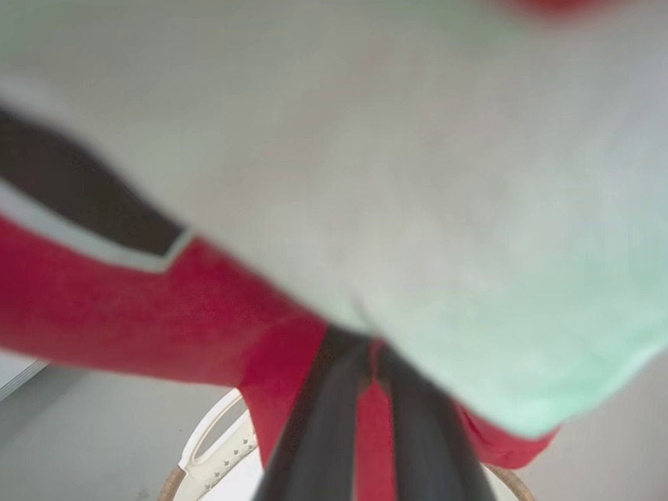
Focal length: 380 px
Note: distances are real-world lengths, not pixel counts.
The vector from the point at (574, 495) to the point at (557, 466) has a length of 0.032 meters.
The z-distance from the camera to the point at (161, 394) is 0.559 meters.
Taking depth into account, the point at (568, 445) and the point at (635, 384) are 0.138 meters apart.
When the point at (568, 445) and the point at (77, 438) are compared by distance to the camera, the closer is the point at (568, 445).
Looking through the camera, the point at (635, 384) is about 0.472 meters away.
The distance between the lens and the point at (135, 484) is 0.472 meters.
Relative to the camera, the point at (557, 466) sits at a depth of 0.421 meters.
